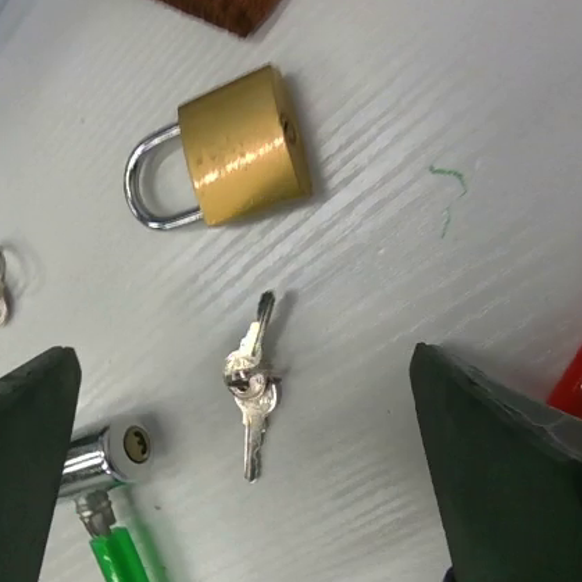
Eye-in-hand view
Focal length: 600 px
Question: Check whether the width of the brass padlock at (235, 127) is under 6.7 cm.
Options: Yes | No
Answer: Yes

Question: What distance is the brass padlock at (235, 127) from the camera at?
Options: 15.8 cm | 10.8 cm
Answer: 15.8 cm

